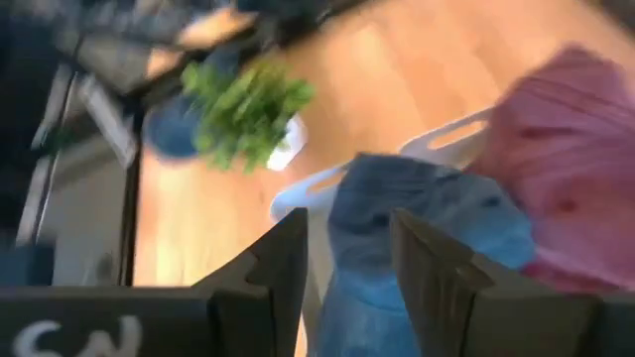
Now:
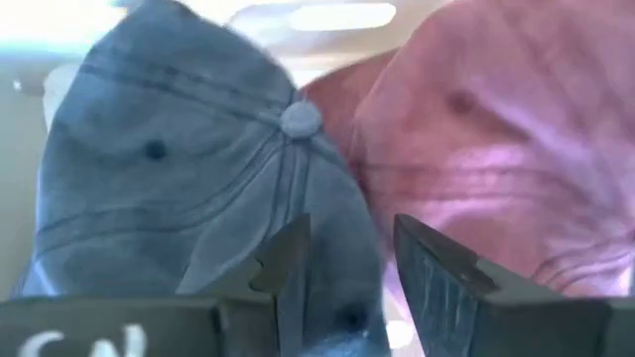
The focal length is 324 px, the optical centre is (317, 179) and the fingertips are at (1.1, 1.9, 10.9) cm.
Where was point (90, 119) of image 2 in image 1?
[349, 211]
